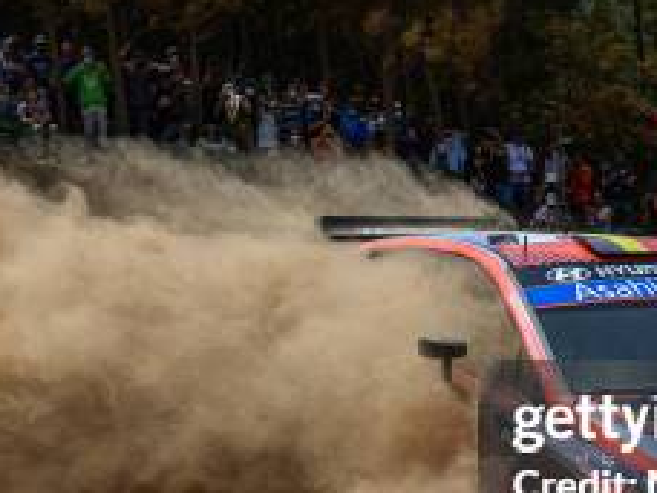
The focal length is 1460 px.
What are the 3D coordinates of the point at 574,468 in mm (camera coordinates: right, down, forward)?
(884, 797, 5253)

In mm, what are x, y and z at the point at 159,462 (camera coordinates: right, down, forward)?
(-861, 1103, 7457)

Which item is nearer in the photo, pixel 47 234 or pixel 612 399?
pixel 612 399

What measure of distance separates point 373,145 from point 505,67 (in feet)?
31.3

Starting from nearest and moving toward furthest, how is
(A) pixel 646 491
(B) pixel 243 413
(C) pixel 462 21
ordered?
(A) pixel 646 491, (B) pixel 243 413, (C) pixel 462 21

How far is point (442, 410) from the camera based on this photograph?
6.23 metres

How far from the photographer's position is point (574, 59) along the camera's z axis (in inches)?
1343

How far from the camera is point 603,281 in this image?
6315mm

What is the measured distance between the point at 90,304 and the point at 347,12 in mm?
23478

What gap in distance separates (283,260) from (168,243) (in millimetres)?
1124

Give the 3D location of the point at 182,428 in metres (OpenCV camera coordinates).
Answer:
(-0.74, 0.92, 7.42)

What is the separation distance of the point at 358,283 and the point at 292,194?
3.99 m

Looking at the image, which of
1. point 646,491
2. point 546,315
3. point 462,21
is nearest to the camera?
point 646,491

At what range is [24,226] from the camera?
30.4ft

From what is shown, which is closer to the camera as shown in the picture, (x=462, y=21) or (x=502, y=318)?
(x=502, y=318)

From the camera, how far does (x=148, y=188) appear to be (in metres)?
11.3

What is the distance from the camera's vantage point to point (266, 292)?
771 cm

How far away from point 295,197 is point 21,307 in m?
3.20

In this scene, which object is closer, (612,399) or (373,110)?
(612,399)

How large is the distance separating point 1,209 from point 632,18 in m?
37.9

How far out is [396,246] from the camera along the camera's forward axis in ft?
24.1

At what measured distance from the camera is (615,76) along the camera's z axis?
116 ft

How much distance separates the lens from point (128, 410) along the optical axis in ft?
25.1
